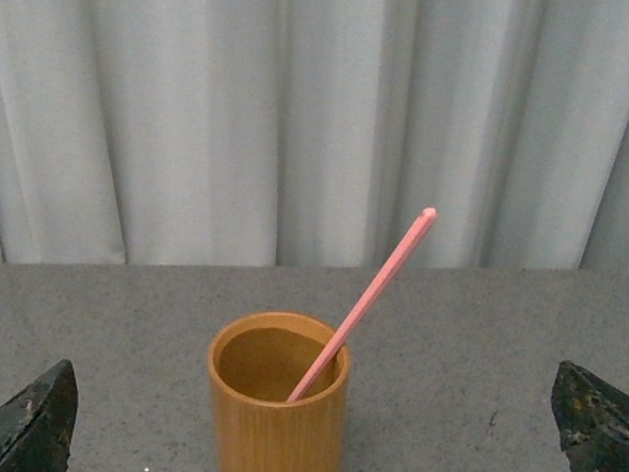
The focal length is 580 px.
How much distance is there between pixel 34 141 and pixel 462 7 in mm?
437

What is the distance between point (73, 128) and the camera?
21.49 inches

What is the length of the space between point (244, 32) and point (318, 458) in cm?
37.4

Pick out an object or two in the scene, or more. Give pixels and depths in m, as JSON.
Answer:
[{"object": "holder", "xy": [278, 430], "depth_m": 0.308}]

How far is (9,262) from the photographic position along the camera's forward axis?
2.072 ft

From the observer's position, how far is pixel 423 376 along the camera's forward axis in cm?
50.8

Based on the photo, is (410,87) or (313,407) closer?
(313,407)

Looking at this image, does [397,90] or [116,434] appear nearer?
[116,434]

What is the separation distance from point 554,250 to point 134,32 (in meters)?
0.52

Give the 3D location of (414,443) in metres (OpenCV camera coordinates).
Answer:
(0.075, 0.157, 0.442)

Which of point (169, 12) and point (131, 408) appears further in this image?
point (169, 12)

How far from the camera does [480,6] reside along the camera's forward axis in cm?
56.8

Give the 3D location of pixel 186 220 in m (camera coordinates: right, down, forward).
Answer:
(-0.140, -0.017, 0.623)

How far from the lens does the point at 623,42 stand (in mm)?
580

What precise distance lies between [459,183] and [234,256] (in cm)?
25.8

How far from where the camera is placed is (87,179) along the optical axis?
0.58m

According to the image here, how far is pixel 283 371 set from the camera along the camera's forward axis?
0.38 m

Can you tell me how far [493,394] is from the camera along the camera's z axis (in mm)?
494
